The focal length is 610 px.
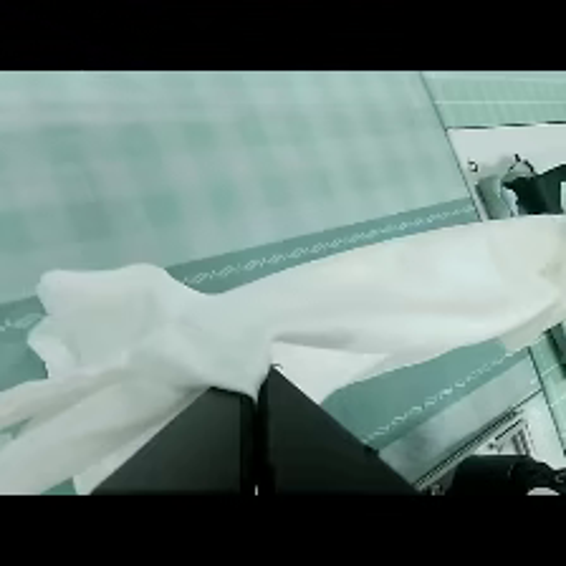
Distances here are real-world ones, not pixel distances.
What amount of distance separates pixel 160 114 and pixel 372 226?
1.005 ft

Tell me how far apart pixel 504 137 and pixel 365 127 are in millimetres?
394

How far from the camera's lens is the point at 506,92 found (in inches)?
44.72

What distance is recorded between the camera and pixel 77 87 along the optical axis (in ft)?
1.896

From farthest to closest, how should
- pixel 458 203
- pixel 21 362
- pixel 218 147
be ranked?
pixel 458 203 → pixel 218 147 → pixel 21 362

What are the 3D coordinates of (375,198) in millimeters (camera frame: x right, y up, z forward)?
(146, 124, 798)

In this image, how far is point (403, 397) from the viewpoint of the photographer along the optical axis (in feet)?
2.387

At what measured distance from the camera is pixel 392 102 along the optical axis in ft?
2.912

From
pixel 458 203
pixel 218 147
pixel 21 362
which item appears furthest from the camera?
pixel 458 203

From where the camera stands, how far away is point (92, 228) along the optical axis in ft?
1.775

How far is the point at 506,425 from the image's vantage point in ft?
2.742

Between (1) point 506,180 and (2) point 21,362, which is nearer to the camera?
(2) point 21,362

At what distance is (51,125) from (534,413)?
0.753 meters

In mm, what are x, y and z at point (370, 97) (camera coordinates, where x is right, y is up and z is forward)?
(150, 276, 856)

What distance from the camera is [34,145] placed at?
1.751 feet

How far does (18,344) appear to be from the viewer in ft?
1.554

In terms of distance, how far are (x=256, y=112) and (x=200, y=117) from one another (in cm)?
8.3

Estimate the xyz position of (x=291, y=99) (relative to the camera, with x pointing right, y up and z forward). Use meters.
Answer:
(0.035, 0.240, 0.754)

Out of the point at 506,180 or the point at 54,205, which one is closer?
the point at 54,205

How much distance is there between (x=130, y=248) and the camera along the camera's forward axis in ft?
1.830

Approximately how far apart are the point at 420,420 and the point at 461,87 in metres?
0.608

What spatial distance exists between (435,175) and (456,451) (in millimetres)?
399

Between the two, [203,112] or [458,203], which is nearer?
[203,112]
